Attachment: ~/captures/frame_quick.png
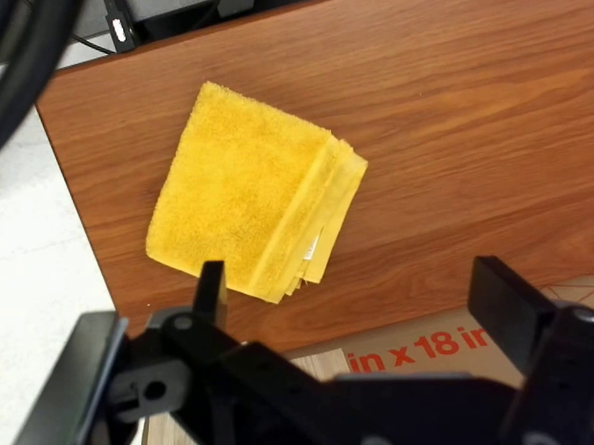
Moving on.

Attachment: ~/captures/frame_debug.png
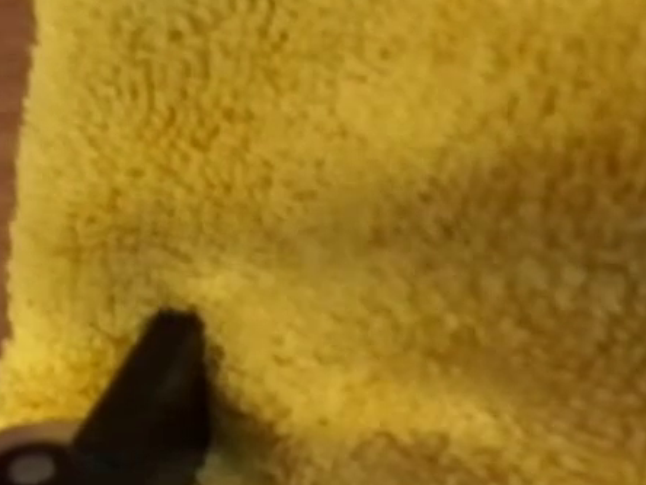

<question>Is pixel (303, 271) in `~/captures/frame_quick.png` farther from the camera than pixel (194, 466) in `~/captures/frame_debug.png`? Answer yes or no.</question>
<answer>Yes</answer>
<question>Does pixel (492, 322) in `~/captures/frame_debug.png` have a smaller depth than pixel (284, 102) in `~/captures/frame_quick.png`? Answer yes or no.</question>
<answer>Yes</answer>
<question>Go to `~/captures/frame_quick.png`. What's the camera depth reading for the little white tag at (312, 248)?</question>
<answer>43.7 cm</answer>
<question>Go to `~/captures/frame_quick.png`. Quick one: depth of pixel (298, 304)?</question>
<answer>47.9 cm</answer>
